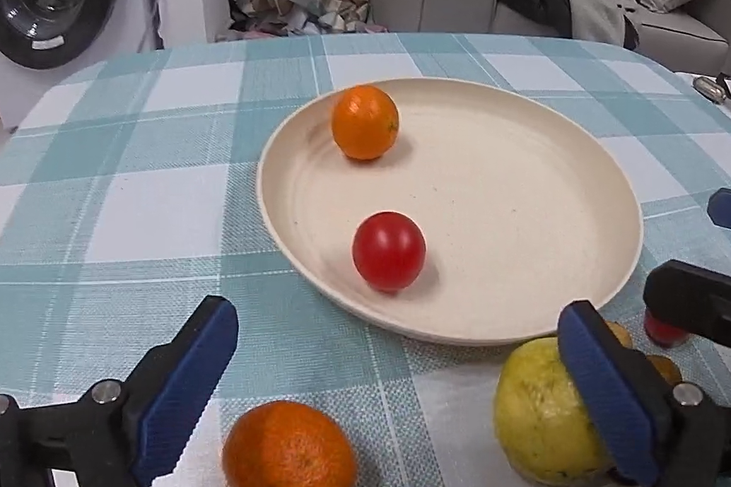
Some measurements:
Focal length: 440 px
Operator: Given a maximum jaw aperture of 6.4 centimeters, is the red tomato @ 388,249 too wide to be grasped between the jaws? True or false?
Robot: false
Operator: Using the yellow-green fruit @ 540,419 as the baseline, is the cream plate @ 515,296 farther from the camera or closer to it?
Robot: farther
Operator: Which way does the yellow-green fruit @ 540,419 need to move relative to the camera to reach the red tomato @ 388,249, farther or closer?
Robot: farther
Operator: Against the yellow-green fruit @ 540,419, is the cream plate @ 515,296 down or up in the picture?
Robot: up
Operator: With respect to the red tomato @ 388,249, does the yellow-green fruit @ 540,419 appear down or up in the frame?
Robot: down
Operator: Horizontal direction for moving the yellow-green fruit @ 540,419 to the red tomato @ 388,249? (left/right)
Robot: left
